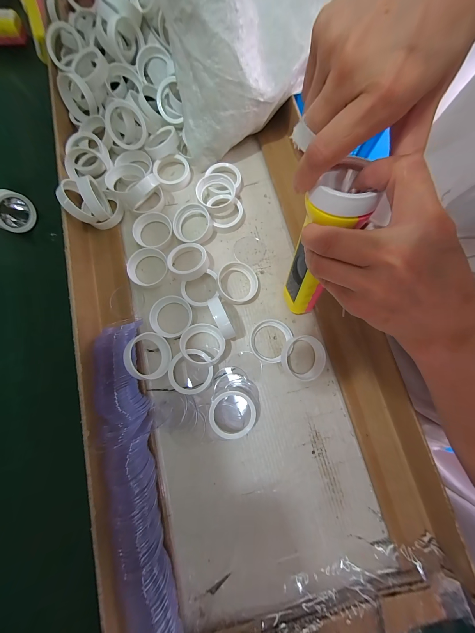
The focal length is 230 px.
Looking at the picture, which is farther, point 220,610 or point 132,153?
point 132,153

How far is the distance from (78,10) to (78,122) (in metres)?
0.16

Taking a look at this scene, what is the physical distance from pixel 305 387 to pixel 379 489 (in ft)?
0.44

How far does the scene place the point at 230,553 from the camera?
0.813ft

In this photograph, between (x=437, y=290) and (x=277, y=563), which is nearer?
(x=437, y=290)

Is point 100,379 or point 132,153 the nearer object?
point 100,379

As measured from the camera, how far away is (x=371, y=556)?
241 millimetres

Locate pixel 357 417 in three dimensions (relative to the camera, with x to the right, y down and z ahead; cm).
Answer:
(14.3, 12.1, 27.2)

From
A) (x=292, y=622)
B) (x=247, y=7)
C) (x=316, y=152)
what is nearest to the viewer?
(x=316, y=152)

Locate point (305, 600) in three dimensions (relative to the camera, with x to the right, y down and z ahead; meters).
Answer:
(0.069, 0.288, 0.232)

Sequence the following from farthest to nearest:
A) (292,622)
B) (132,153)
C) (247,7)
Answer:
(132,153), (247,7), (292,622)

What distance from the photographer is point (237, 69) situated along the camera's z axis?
0.26 metres

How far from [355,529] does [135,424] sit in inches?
10.38

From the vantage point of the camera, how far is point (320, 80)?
0.13m

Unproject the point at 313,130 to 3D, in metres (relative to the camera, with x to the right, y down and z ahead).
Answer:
(0.047, -0.114, 0.140)

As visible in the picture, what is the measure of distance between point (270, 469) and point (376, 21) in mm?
349

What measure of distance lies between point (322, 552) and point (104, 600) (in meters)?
0.21

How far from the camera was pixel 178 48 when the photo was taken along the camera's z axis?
28.1 cm

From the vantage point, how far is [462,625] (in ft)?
0.76

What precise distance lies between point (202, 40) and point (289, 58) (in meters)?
0.11

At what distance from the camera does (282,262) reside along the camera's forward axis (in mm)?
318

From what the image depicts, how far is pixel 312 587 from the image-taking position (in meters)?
0.24

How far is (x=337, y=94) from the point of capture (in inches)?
4.81
